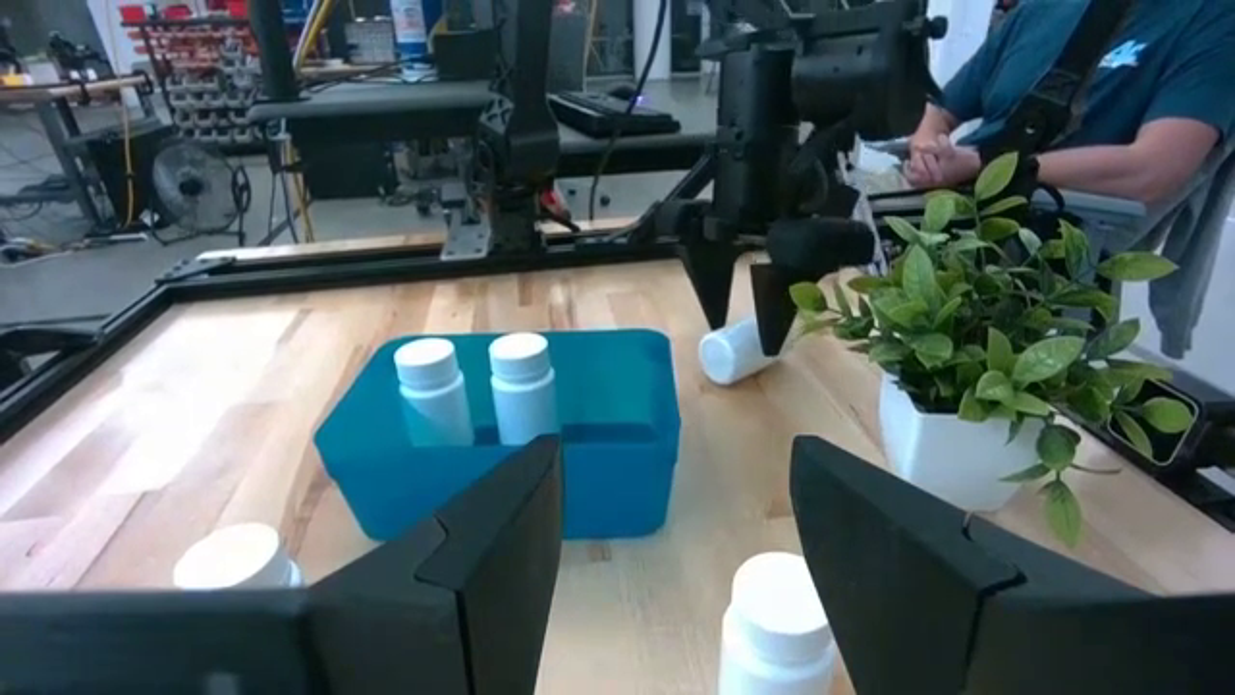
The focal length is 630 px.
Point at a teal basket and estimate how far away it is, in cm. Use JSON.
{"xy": [396, 475], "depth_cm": 31.0}
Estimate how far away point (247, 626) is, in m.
0.035
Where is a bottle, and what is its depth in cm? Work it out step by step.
Location: (525, 389)
Edges: (492, 391), (554, 386)
Apparent size = √((554 − 492)² + (391 − 386)²) = 62 px
Actual size ≈ 3.7 cm
Depth = focal length × actual size / apparent size = 630 × 3.7 / 62 = 37.6 cm
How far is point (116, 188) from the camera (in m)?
3.467
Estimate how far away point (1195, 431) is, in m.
0.340
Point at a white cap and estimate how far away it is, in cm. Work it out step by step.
Location: (427, 363)
Edges: (396, 370), (456, 358)
Apparent size = √((456 − 396)² + (370 − 358)²) = 61 px
Actual size ≈ 3.5 cm
Depth = focal length × actual size / apparent size = 630 × 3.5 / 61 = 36.1 cm
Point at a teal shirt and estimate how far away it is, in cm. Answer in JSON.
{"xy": [1164, 78], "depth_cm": 99.5}
